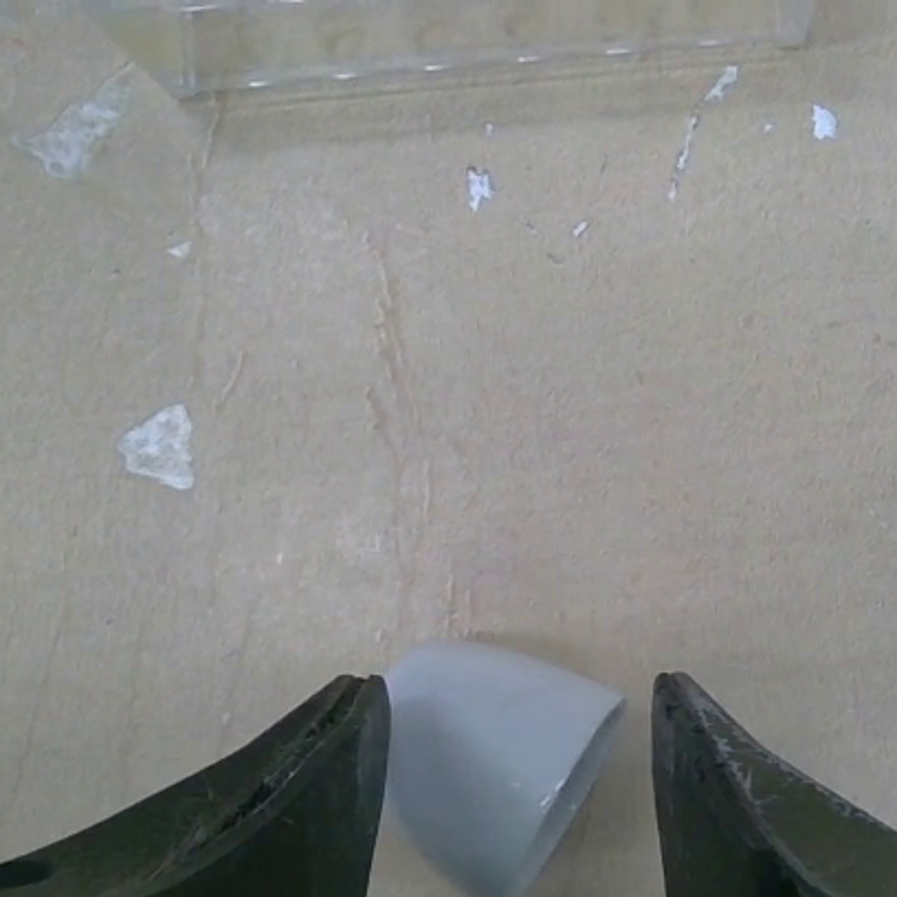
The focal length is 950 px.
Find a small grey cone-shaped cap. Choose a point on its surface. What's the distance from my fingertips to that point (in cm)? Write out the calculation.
Where the fingertips would meet: pixel (518, 691), depth ≈ 14.8 cm
Small grey cone-shaped cap: pixel (500, 770), depth ≈ 16.0 cm
Forward = object depth - fingertip depth = 16.0 - 14.8 = 1.2 cm
Right of the fingertips ≈ -0.4 cm
Down from the fingertips ≈ 1.5 cm
Straight-line distance = √(forward² + right² + down²) = √(1.2² + (-0.4)² + 1.5²) = 2.0 cm
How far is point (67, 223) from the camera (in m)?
0.199
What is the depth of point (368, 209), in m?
0.196
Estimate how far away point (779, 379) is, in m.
0.190
